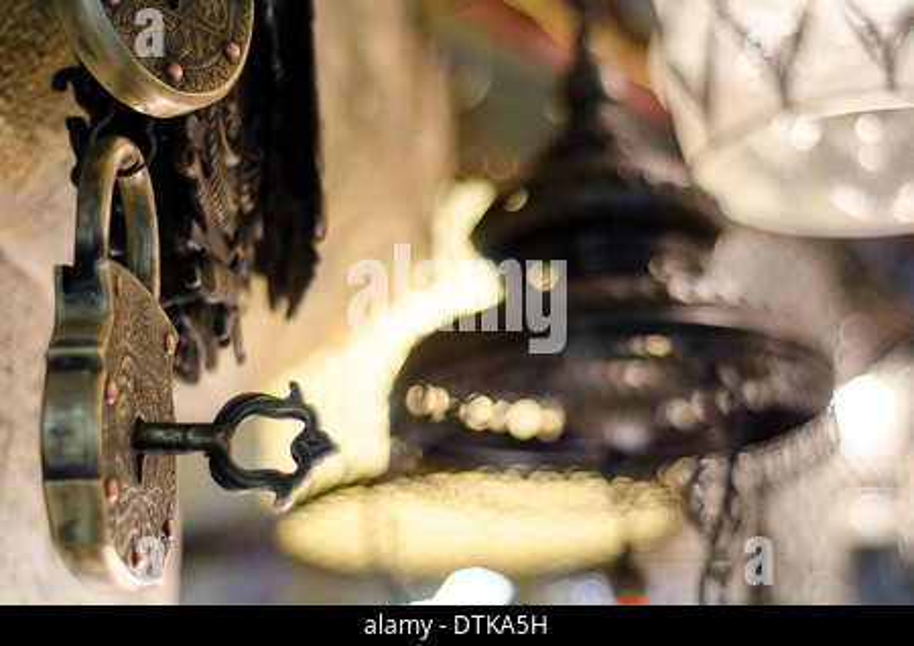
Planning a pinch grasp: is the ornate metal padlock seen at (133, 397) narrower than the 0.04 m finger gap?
No.
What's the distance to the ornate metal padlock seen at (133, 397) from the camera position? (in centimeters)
53 cm.
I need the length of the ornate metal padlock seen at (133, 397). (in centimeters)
14 cm.
